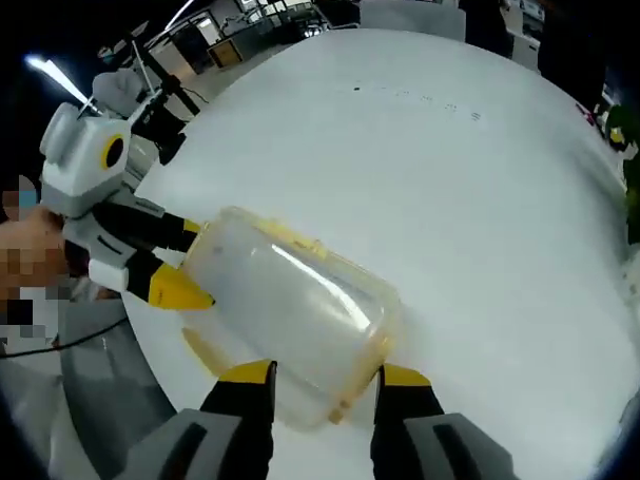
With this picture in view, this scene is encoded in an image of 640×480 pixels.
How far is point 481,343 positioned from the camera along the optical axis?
137 mm

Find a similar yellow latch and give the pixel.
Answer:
[350,391]

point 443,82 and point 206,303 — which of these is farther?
point 443,82

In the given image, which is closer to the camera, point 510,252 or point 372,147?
point 510,252

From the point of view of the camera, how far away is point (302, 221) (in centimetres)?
24.6

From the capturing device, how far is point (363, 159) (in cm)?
25.5

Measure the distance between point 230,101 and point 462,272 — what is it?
648mm

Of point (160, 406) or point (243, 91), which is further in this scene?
point (243, 91)

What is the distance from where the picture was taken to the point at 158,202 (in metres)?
0.41

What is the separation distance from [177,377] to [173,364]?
0.066 feet

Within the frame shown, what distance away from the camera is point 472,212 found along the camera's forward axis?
186mm

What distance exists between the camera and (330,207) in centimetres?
24.1

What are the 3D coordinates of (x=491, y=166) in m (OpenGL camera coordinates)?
(0.205, 0.093, -0.197)

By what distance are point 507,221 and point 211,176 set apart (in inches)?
17.15

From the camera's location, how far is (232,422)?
4.8 cm

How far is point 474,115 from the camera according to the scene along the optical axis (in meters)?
0.23

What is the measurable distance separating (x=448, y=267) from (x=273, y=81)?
1.874 ft

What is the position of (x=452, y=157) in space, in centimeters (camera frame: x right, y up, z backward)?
(15.7, 10.1, -21.8)

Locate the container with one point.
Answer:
(292,303)
